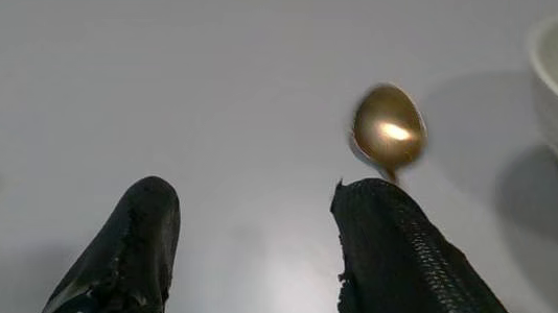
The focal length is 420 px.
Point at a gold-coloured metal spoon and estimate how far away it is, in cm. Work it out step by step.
Position in the image: (389, 127)
Opposite edges: (361, 101), (417, 157)
Span in the image = √((417 − 361)² + (157 − 101)²) = 79 px
Real span ≈ 4.4 cm
Distance from the camera = focal length × real span ÷ span in the image = 420 × 4.4 ÷ 79 = 23.4 cm
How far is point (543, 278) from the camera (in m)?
0.166
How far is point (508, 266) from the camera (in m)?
0.170
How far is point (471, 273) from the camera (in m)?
0.064
